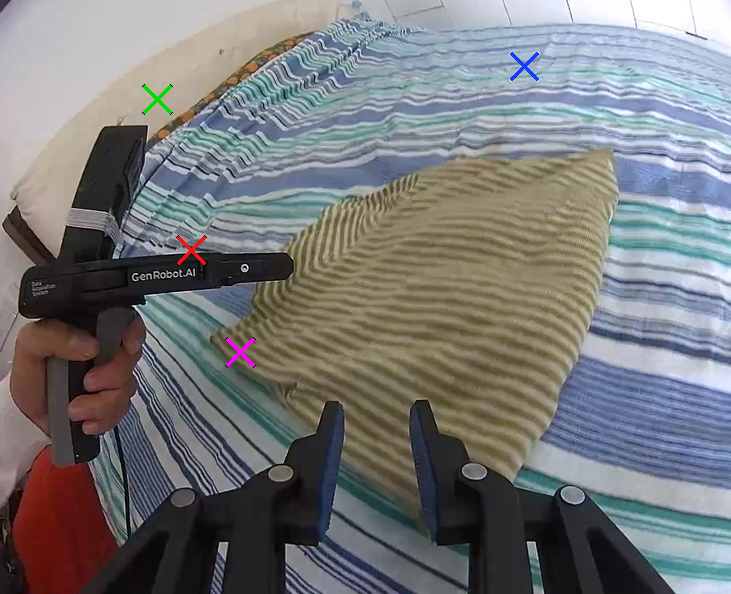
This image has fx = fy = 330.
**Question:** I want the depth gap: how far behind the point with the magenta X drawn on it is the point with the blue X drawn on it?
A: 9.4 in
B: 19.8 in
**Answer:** A

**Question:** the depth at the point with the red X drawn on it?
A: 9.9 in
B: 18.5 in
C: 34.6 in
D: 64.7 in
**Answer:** B

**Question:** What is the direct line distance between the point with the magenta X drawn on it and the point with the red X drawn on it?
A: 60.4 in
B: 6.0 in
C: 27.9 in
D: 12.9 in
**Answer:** D

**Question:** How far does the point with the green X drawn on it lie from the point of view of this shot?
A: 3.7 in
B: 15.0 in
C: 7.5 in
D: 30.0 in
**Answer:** D

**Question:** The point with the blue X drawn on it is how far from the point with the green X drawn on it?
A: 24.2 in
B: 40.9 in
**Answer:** B

